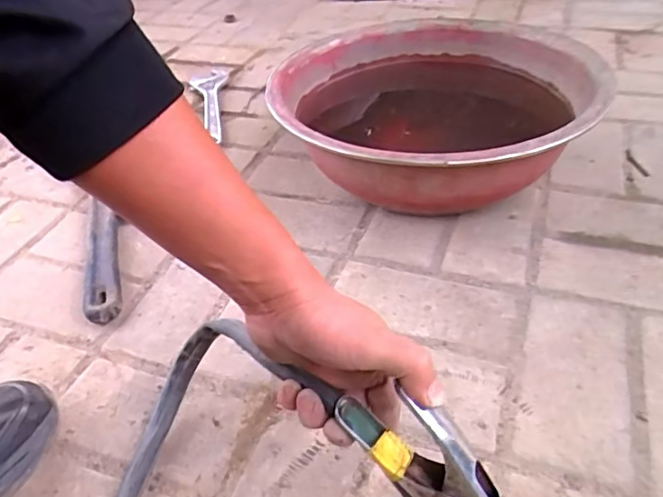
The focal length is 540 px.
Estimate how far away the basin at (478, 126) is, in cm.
70.9
